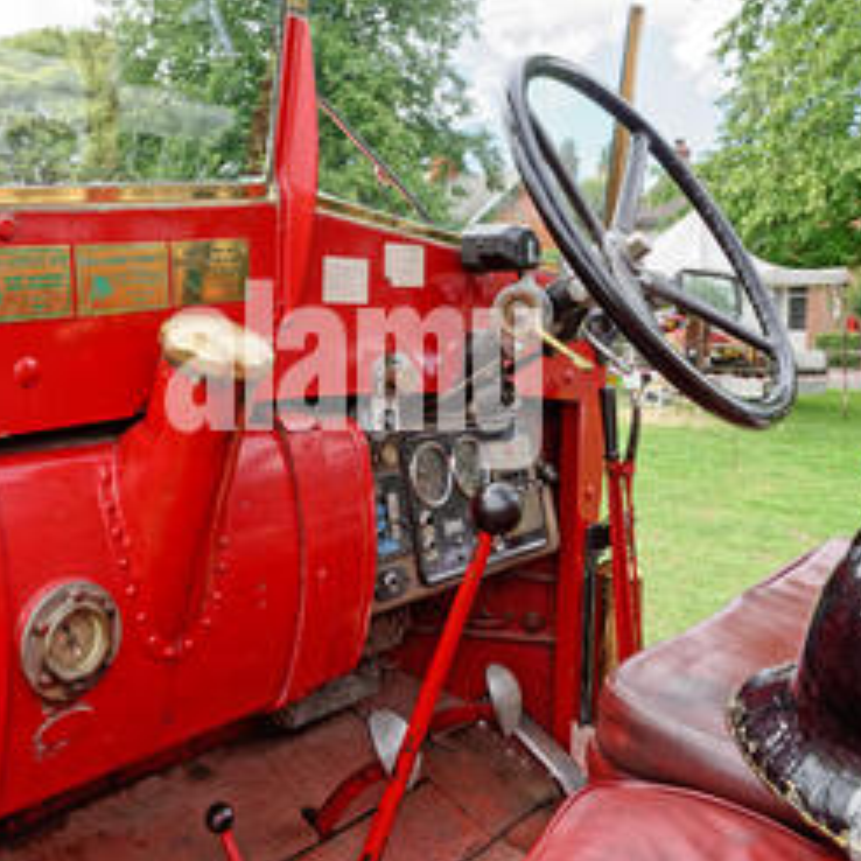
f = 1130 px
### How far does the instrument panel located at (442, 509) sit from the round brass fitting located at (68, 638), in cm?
57.9 centimeters

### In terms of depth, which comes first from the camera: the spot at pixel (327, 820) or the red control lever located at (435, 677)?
the red control lever located at (435, 677)

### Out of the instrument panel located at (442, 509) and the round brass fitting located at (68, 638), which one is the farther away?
the instrument panel

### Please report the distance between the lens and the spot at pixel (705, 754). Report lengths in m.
0.983 meters

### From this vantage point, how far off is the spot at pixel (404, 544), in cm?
135.8 centimeters

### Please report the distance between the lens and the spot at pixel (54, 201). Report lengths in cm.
97.4 centimeters

